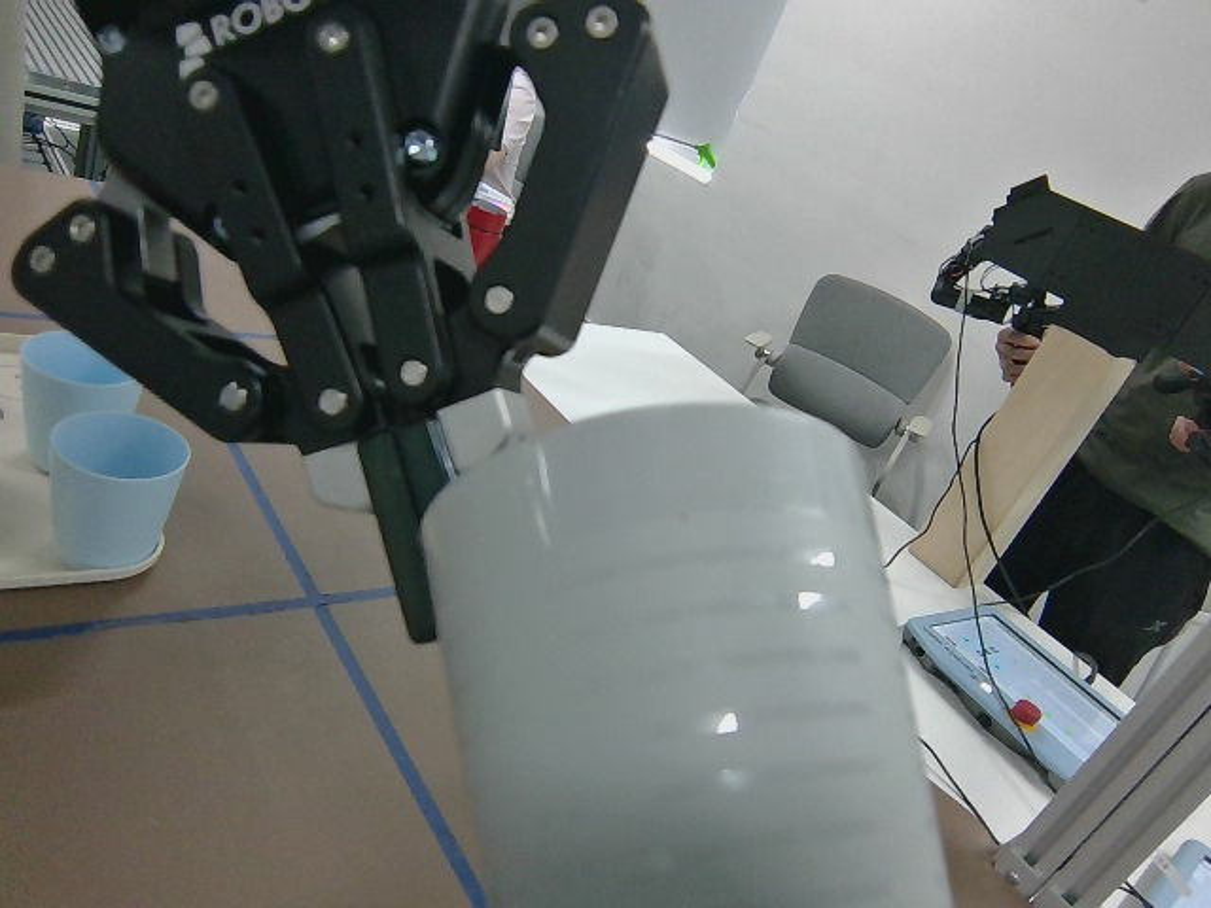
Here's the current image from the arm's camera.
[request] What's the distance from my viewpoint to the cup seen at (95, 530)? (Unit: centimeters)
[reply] 52.7 centimeters
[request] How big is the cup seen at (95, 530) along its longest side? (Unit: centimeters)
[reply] 9.7 centimeters
